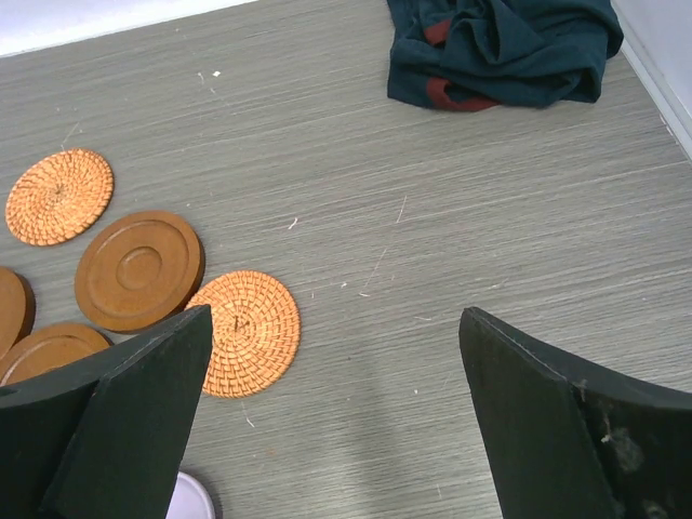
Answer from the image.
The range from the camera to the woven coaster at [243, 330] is 32 cm.
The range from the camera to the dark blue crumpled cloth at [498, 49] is 34 cm.
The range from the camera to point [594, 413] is 7 cm.
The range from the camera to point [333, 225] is 36 cm.
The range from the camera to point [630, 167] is 35 cm.
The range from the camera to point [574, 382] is 8 cm.
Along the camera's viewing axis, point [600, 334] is 30 cm out.
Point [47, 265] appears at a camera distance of 38 cm.
